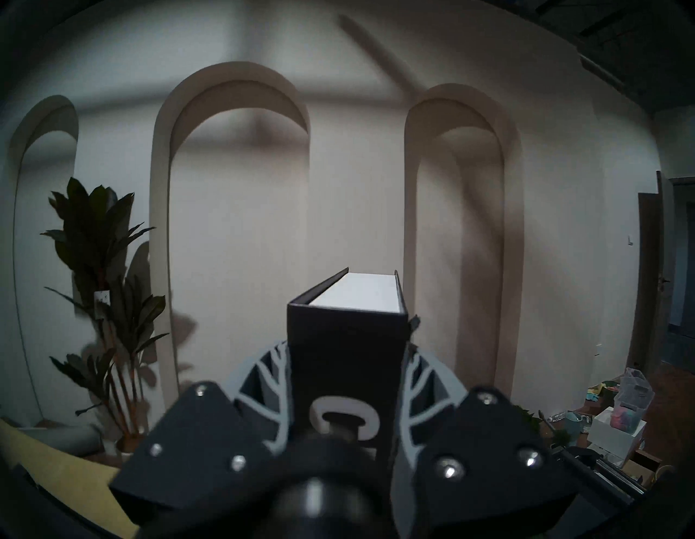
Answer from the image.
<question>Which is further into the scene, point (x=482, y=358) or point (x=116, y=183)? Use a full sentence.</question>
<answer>In this photo, of point (x=482, y=358) and point (x=116, y=183), the more distant one is point (x=482, y=358).</answer>
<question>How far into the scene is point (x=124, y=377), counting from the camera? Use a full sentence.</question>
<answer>The camera is separated from point (x=124, y=377) by 1.20 m.</answer>
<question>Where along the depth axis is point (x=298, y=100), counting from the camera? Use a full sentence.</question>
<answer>The camera is separated from point (x=298, y=100) by 1.32 m.</answer>
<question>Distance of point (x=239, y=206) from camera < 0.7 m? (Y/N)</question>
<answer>N.</answer>
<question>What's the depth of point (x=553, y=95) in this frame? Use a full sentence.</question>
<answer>From the lens, point (x=553, y=95) is about 1.49 m away.</answer>
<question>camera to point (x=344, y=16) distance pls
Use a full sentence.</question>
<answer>The depth of point (x=344, y=16) is 1.25 m.</answer>
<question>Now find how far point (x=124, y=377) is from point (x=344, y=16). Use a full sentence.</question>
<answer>From point (x=344, y=16) to point (x=124, y=377) it is 2.30 m.</answer>
